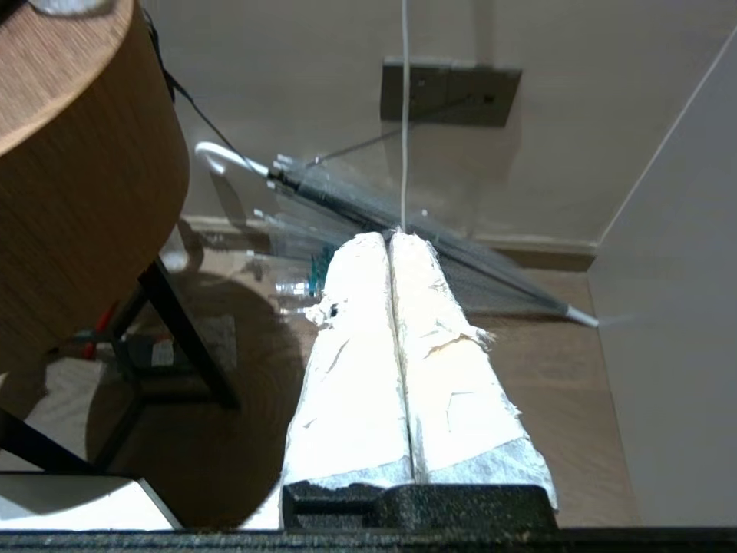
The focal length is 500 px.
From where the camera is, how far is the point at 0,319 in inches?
12.24

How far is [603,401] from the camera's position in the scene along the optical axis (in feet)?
2.696

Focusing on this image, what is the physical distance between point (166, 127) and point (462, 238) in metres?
0.538

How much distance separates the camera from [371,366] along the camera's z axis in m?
0.079

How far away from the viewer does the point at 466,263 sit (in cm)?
81.1

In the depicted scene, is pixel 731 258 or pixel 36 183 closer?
pixel 36 183

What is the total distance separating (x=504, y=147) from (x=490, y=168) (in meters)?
0.046

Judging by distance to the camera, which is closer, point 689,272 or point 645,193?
point 689,272

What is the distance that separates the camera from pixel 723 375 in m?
0.564

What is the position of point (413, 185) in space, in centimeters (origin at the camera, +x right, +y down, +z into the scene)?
(7.1, -14.8, 81.3)

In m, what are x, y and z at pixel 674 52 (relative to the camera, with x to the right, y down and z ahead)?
(0.364, -0.267, 0.602)

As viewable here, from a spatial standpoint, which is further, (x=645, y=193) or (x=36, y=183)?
(x=645, y=193)

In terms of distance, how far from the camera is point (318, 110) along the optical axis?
0.696m

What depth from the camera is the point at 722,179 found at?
0.583m

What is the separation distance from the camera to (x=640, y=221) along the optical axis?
764 mm

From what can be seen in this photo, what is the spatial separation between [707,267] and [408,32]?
0.453 m

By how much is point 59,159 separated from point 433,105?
50.1 cm

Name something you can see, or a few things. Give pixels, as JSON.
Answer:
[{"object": "white cable", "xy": [404, 114]}, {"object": "folded clear umbrella", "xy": [387, 215]}]
